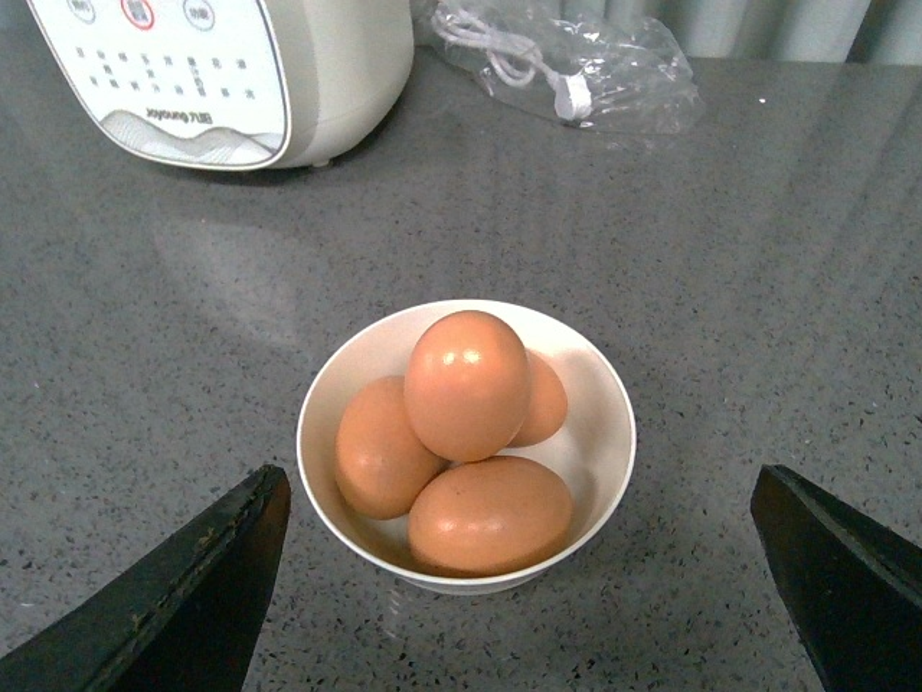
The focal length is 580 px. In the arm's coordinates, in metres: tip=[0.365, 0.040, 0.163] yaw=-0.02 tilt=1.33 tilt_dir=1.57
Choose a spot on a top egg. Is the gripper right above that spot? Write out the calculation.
Top egg: at (468, 375)
Where the gripper would land: (501, 690)
Offset right in the image ≈ -0.008 m
Offset up in the image ≈ 0.062 m
Image right, in the arm's axes = (cos(yaw), sin(yaw)) = (cos(-0.02), sin(-0.02)) = (1.000, -0.020)
Image up, in the arm's axes = (-sin(yaw), cos(yaw)) = (0.020, 1.000)
Move = offset right × image right + offset up × image up = -0.008 × (1.000, -0.020) + 0.062 × (0.020, 1.000) = (-0.007, 0.062) m
Goal = tip + move = (0.365, 0.040) + (-0.007, 0.062) = (0.358, 0.102) m
Distance to move = √((-0.007)² + 0.062²) = 0.062 m
Lined up (within 0.02 m)? 0.062 ≥ 0.02, so no
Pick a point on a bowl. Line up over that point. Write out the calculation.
Bowl: at (591, 453)
Where the gripper would land: (501, 690)
Offset right in the image ≈ 0.037 m
Offset up in the image ≈ 0.075 m
Image right, in the arm's axes = (cos(yaw), sin(yaw)) = (cos(-0.02), sin(-0.02)) = (1.000, -0.020)
Image up, in the arm's axes = (-sin(yaw), cos(yaw)) = (0.020, 1.000)
Move = offset right × image right + offset up × image up = 0.037 × (1.000, -0.020) + 0.075 × (0.020, 1.000) = (0.038, 0.074) m
Goal = tip + move = (0.365, 0.040) + (0.038, 0.074) = (0.403, 0.114) m
Distance to move = √(0.038² + 0.074²) = 0.083 m
Lined up to begin with (within 0.02 m)? 0.083 ≥ 0.02, so no
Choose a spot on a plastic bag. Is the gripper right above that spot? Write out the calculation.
Plastic bag: at (587, 72)
Where the gripper would land: (501, 690)
Offset right in the image ≈ 0.077 m
Offset up in the image ≈ 0.391 m
Image right, in the arm's axes = (cos(yaw), sin(yaw)) = (cos(-0.02), sin(-0.02)) = (1.000, -0.020)
Image up, in the arm's axes = (-sin(yaw), cos(yaw)) = (0.020, 1.000)
Move = offset right × image right + offset up × image up = 0.077 × (1.000, -0.020) + 0.391 × (0.020, 1.000) = (0.085, 0.389) m
Goal = tip + move = (0.365, 0.040) + (0.085, 0.389) = (0.450, 0.429) m
Distance to move = √(0.085² + 0.389²) = 0.398 m
Lined up (within 0.02 m)? 0.398 ≥ 0.02, so no
